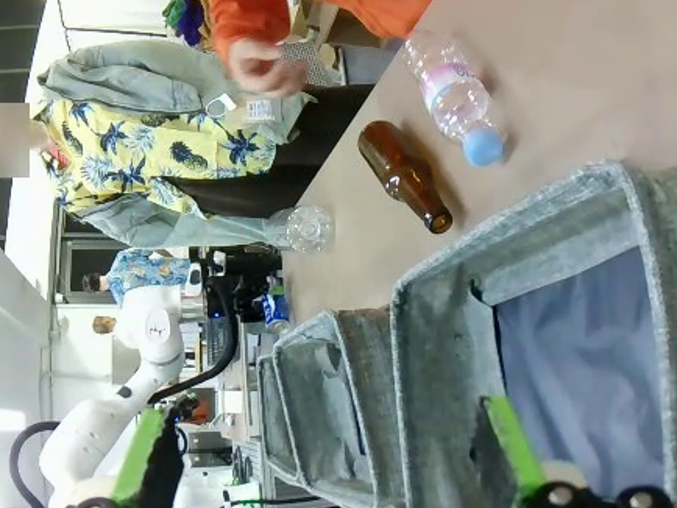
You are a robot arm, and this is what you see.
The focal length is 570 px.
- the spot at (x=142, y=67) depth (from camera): 46.0 inches
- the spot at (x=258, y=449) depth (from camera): 88.2 inches
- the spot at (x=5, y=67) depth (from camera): 153.5 inches
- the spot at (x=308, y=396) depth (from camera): 32.1 inches
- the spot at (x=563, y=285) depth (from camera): 15.2 inches
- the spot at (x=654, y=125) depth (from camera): 12.0 inches
